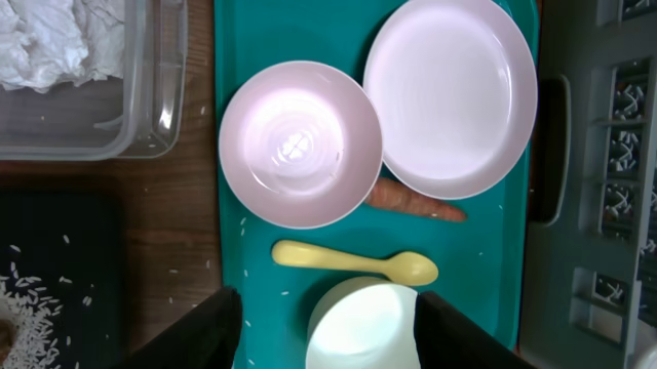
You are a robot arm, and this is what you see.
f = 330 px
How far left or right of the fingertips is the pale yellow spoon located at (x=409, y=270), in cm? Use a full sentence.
For the fingers to line up with the pale yellow spoon, the hand should shift 7.5 cm right.
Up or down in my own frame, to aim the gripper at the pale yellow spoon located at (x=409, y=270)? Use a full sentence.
To aim directly at the pale yellow spoon located at (x=409, y=270), the end effector must shift, in its own frame, down.
